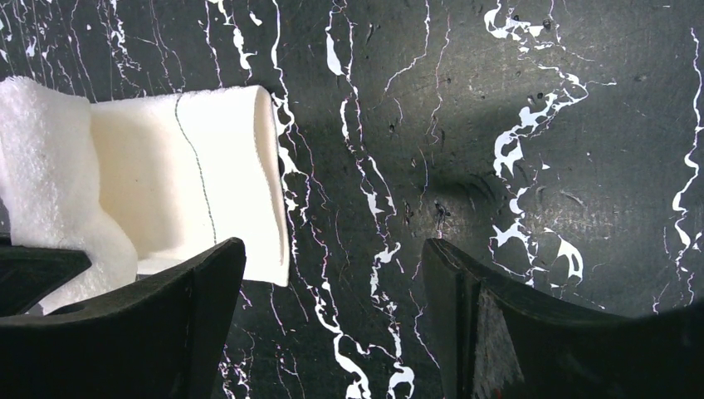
[INFO] depth of the spot at pixel (681, 116): 18 cm
[INFO] which nearer the spot at pixel (383, 211) vs the spot at pixel (558, 45): the spot at pixel (558, 45)
[INFO] the spot at pixel (269, 238) depth from viewpoint: 29 cm
